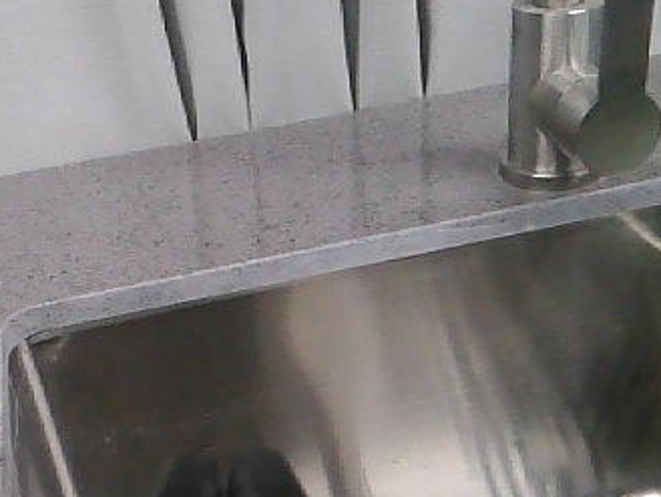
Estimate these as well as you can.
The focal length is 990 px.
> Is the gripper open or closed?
It can't be told from this photo, as no gripper fingers are clearly visible.
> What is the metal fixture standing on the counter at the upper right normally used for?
Running water
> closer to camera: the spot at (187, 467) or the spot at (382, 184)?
The spot at (187, 467).
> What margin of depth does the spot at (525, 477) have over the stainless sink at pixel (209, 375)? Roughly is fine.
10 centimeters.
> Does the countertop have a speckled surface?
Yes, it is speckled.
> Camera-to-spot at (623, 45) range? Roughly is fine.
46 centimeters.
